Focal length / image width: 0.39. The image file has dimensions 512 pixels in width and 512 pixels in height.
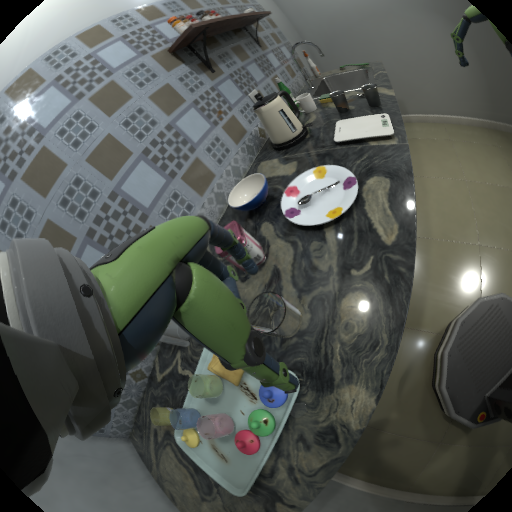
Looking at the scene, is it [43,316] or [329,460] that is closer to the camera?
[43,316]

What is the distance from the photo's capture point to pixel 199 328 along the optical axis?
0.261ft

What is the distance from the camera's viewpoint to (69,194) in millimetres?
354

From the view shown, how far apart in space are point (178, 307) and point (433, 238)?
4.877ft

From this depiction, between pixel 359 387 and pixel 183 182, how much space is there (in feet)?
2.427

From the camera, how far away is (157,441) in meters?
0.409

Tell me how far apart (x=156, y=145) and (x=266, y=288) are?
560 mm

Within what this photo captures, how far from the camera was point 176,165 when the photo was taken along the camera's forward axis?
59.3cm

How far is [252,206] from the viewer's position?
1.987 feet

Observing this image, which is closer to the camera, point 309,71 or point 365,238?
point 365,238

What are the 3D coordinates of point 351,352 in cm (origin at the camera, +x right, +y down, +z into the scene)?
(17.4, 17.5, 30.6)

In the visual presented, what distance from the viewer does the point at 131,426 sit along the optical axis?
49.2 centimetres

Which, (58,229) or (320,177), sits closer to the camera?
(58,229)

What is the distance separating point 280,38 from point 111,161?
5.213 ft

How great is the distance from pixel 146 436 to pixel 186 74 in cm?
138.3

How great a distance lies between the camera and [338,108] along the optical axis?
0.659 metres

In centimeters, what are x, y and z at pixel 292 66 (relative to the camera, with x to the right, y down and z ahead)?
(27.5, -143.0, 101.0)

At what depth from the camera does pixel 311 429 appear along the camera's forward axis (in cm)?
26.4

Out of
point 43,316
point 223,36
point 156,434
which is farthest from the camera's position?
point 223,36

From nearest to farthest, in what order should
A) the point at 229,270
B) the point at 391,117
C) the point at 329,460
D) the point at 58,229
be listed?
the point at 229,270, the point at 329,460, the point at 58,229, the point at 391,117

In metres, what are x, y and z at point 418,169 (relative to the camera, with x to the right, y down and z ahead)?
(1.376, -0.733, 1.187)

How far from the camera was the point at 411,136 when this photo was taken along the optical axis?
1.341 metres

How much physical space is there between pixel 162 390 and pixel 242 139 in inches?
40.91
